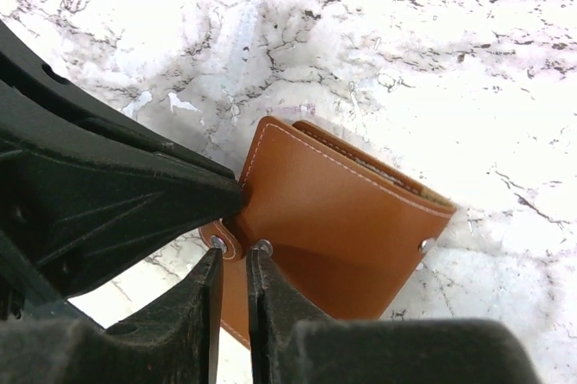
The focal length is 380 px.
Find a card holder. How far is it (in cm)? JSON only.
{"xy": [333, 225], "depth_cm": 14.8}
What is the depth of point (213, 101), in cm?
17.5
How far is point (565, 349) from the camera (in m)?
0.135
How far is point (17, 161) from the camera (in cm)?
10.3
